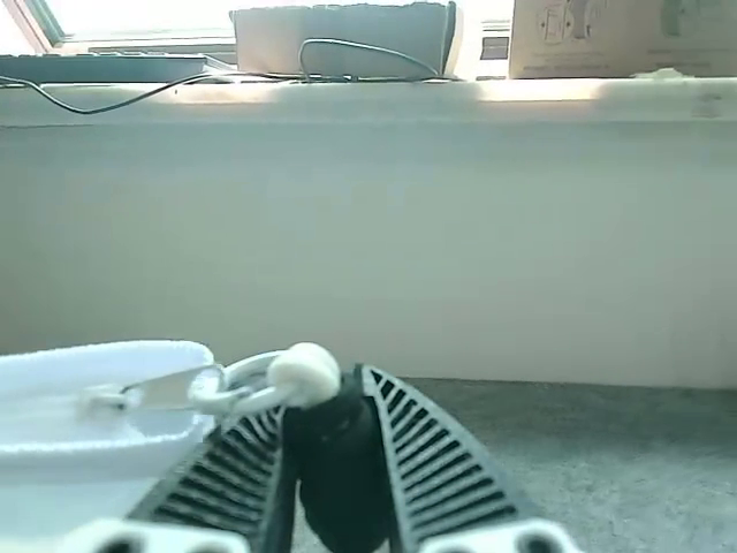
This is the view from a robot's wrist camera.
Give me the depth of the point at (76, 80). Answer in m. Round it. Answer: 0.43
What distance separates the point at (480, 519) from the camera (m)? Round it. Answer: 0.08
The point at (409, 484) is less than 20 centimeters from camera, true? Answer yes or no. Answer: yes
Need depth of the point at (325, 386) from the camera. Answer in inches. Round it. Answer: 4
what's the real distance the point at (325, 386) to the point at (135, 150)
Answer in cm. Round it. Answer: 43
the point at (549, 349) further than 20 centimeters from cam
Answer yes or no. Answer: yes
